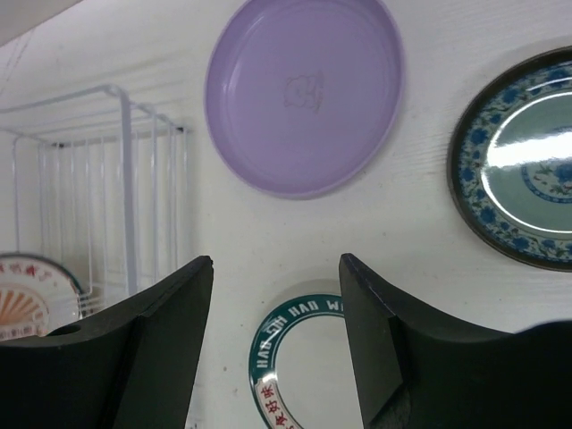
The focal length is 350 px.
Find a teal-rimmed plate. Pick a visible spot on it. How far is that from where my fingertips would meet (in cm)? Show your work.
Where the fingertips would meet: pixel (275, 262), depth ≈ 14.9 cm
Teal-rimmed plate: pixel (509, 172), depth ≈ 25.9 cm
Forward = object depth - fingertip depth = 25.9 - 14.9 = 11.0 cm
Right of the fingertips ≈ 17.0 cm
Down from the fingertips ≈ -5.3 cm
Distance = √(forward² + right² + down²) = √(11.0² + 17.0² + (-5.3)²) = 20.9 cm
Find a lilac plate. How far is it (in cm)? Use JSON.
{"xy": [305, 80], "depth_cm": 33.9}
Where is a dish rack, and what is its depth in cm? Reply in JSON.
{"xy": [94, 188], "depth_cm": 48.1}
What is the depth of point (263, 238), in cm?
37.0
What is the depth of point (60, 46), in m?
0.493
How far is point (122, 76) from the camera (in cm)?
44.4
